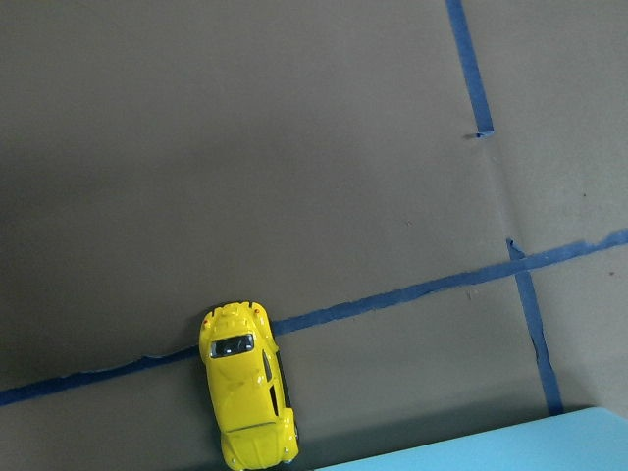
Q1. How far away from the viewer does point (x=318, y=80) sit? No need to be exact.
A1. 30 cm

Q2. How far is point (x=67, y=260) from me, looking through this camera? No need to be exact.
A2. 30 cm

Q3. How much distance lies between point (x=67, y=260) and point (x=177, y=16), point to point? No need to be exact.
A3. 18 cm

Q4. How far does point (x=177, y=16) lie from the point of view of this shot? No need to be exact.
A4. 29 cm

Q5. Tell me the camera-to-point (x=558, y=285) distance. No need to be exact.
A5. 30 cm

